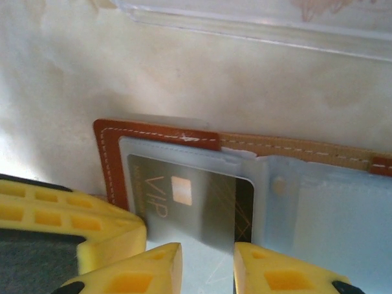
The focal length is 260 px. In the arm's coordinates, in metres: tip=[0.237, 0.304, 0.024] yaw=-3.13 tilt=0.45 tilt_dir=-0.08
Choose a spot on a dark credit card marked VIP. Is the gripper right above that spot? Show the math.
Dark credit card marked VIP: at (184, 194)
Where the gripper would land: (214, 246)
Offset right in the picture ≈ -0.013 m
Offset up in the picture ≈ 0.019 m
Picture right, in the arm's axes = (cos(yaw), sin(yaw)) = (cos(-3.13), sin(-3.13)) = (-1.000, -0.012)
Picture up, in the arm's axes = (-sin(yaw), cos(yaw)) = (0.012, -1.000)
Move = offset right × picture right + offset up × picture up = -0.013 × (-1.000, -0.012) + 0.019 × (0.012, -1.000) = (0.013, -0.019) m
New position = tip + move = (0.237, 0.304) + (0.013, -0.019) = (0.250, 0.285) m
Length of the move = √(0.013² + (-0.019)²) = 0.023 m
Lined up (within 0.02 m)? 0.023 ≥ 0.02, so no
